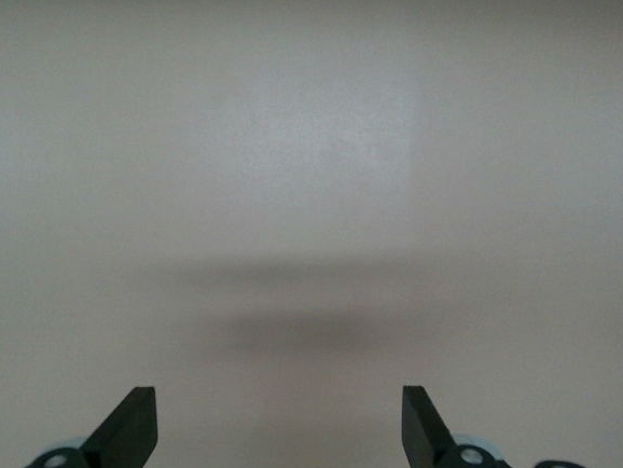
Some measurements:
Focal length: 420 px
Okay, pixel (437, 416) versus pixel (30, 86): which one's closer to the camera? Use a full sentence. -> Weighing pixel (437, 416) against pixel (30, 86) for camera distance, the nearer is pixel (437, 416).
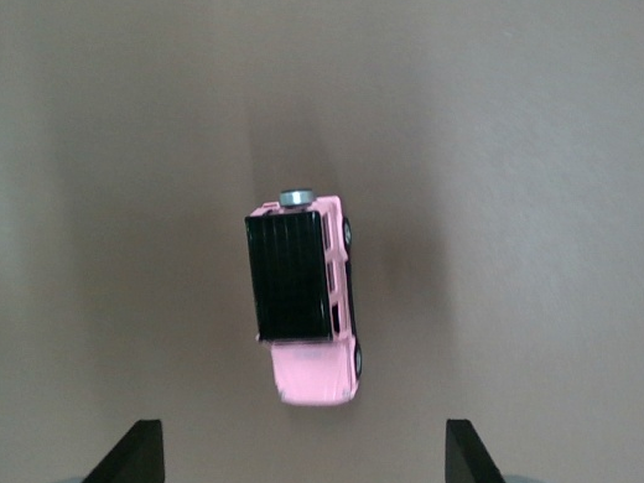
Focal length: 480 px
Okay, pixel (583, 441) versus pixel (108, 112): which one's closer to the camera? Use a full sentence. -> Weighing pixel (583, 441) against pixel (108, 112) for camera distance, the nearer is pixel (583, 441).
